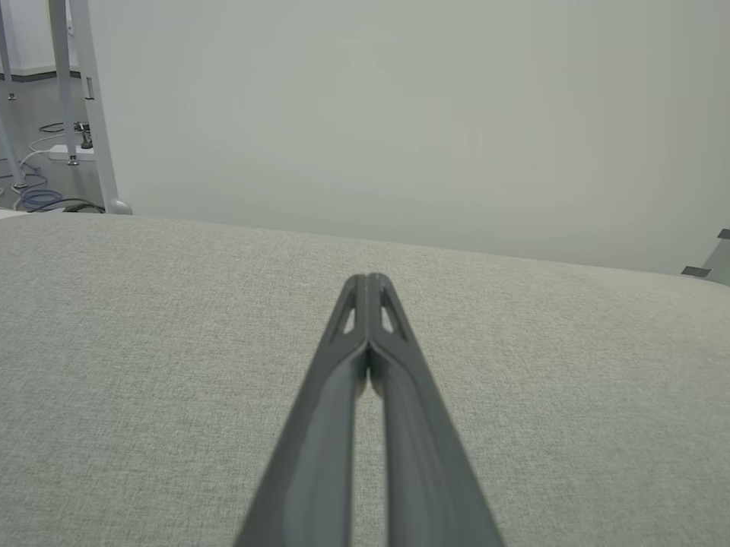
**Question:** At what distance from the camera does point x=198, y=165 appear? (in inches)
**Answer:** 25.3 inches.

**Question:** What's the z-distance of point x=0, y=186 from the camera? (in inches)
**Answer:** 45.3 inches.

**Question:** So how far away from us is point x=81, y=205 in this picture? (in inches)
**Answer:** 40.8 inches.

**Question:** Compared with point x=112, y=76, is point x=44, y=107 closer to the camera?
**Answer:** Nope.

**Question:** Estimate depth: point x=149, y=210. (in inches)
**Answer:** 27.3 inches.

